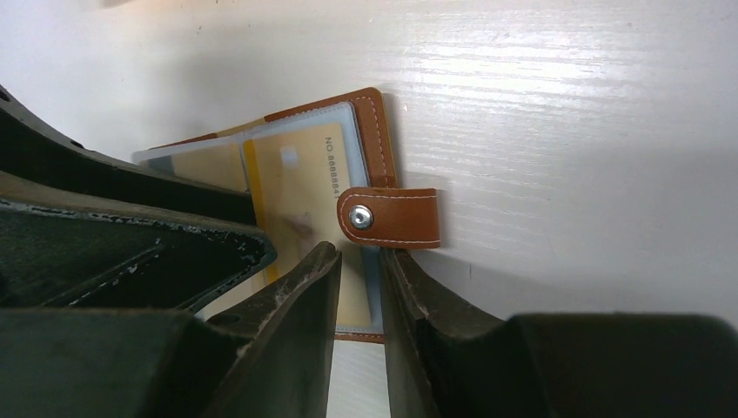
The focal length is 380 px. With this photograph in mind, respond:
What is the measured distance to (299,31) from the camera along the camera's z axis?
0.164 metres

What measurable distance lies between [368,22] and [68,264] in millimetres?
133

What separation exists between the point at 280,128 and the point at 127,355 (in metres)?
0.139

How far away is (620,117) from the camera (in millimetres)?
110

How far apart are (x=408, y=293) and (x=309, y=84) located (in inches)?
4.35

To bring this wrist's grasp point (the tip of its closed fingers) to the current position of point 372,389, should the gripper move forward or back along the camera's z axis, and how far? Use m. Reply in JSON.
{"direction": "forward", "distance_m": 0.021}

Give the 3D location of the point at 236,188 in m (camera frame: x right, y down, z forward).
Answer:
(-0.062, -0.009, 0.181)

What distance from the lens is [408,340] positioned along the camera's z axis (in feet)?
0.272

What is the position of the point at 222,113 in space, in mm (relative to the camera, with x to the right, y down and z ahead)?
(-75, -49, 196)

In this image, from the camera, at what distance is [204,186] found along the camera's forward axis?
0.173m

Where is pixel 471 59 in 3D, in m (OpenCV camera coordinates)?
(0.036, -0.051, 0.130)

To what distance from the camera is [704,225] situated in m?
0.104

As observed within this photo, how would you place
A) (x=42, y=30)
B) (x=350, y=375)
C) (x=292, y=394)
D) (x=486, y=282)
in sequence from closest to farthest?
(x=292, y=394), (x=486, y=282), (x=350, y=375), (x=42, y=30)

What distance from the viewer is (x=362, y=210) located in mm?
140

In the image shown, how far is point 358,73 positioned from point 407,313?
10.5 cm

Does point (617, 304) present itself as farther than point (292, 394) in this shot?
Yes

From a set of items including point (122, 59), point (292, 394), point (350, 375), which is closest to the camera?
point (292, 394)

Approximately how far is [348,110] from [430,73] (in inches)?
1.31

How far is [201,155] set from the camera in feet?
0.622

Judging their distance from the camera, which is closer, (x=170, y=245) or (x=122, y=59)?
(x=170, y=245)

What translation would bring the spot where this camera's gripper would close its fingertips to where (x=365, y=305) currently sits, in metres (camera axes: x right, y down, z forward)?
(0.002, 0.023, 0.009)

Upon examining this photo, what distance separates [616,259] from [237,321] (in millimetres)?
111

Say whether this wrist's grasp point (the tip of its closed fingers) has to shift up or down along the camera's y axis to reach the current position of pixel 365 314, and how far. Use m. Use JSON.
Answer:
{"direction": "down", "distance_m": 0.027}

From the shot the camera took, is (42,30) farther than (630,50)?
Yes

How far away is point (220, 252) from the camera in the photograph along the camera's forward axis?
13.1 cm

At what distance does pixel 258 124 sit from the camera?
0.174 metres

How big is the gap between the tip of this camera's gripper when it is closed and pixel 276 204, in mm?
47
